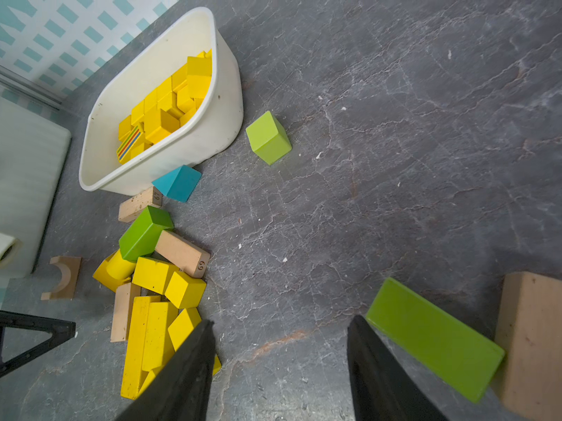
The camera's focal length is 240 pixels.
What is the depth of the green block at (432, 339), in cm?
12.2
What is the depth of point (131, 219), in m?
0.334
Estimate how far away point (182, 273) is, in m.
0.243
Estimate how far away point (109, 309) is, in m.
0.318
